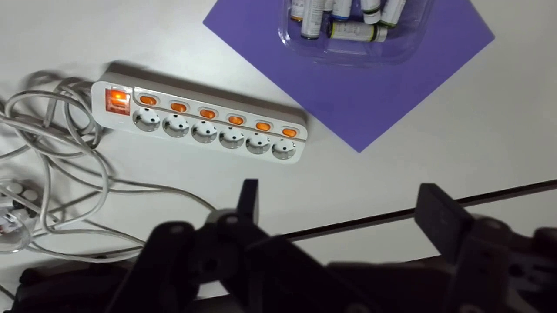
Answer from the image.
From where the camera is, is the purple sheet at [356, 108] the more distant one compared to point [424, 190]? Write 1 for yes and 0 for no.
Answer: 1
Can you tell how far point [467, 282] is from the camera?
Answer: 7.9 centimeters
Is the larger square main switch at [118, 100] in excess of 30 centimeters from the lens? Write 1 for yes and 0 for no.
Answer: 1
depth from camera for point [203, 253]
Answer: 11.1 centimeters
Which of the white power strip at [226, 126] and point [327, 231] is the camera farther from?
Answer: Point [327, 231]
Depth-wise, which is further back, point [388, 274] or point [40, 277]?
Answer: Point [40, 277]
Tell me the distance between the camera and point [508, 186].
Answer: 63.5 centimeters
Find the distance between the larger square main switch at [118, 100] and the white power strip at [226, 126].
Answer: 15.3 centimeters
